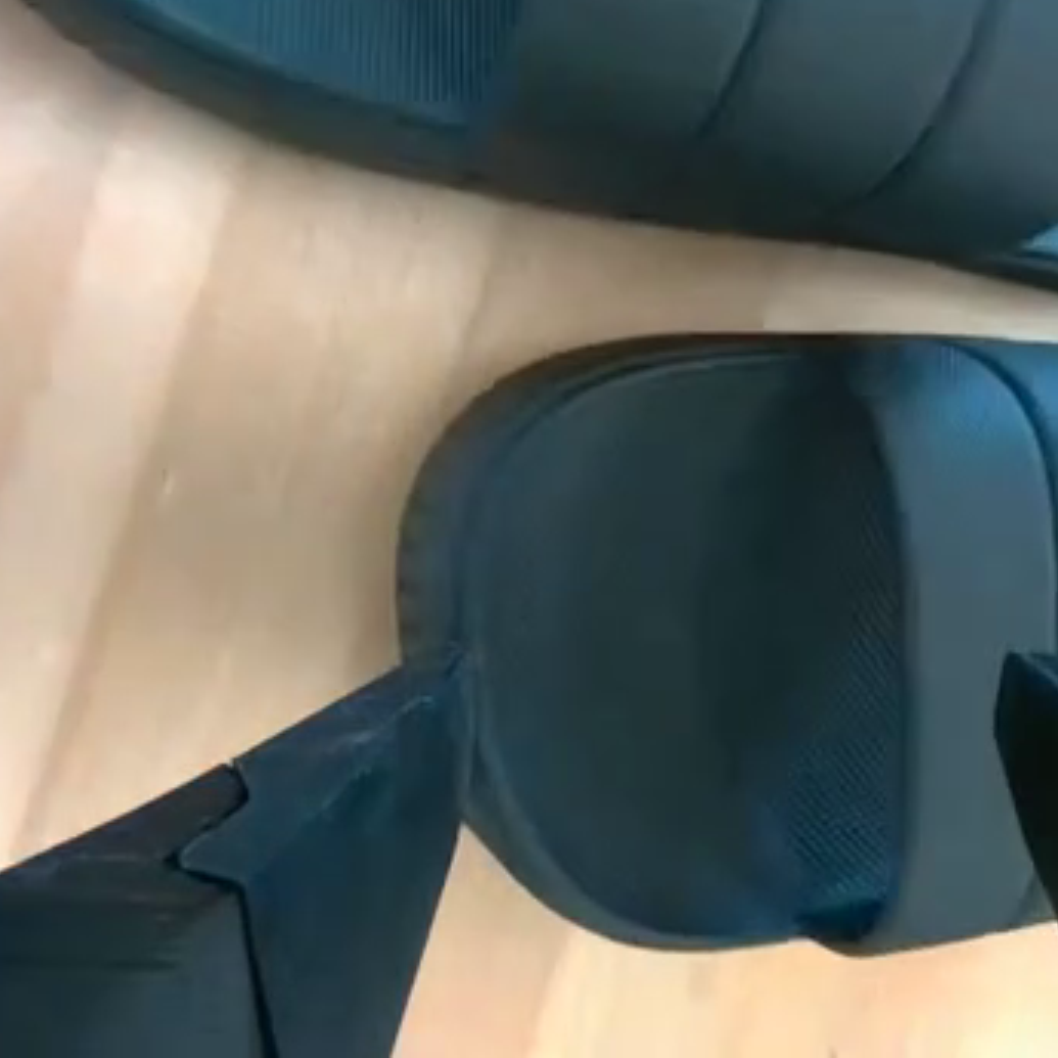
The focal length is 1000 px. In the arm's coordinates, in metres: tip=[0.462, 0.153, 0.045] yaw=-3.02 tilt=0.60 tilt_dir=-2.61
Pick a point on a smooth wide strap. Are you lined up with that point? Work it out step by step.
Smooth wide strap: at (636, 19)
Spot straight below the gripper: (629, 643)
Gap right in the picture ~ -0.014 m
Gap up in the picture ~ 0.068 m
Picture right, in the arm's axes = (cos(yaw), sin(yaw)) = (cos(-3.02), sin(-3.02)) = (-0.993, -0.121)
Picture up, in the arm's axes = (-sin(yaw), cos(yaw)) = (0.121, -0.993)
Move = gap right * picture right + gap up * picture up = -0.014 * (-0.993, -0.121) + 0.068 * (0.121, -0.993) = (0.022, -0.066) m
Goal = tip + move = (0.462, 0.153) + (0.022, -0.066) = (0.484, 0.087) m
Length of the move = sqrt(0.022**2 + (-0.066)**2) = 0.070 m
Lined up (within 0.02 m)? 0.070 >= 0.02, so no
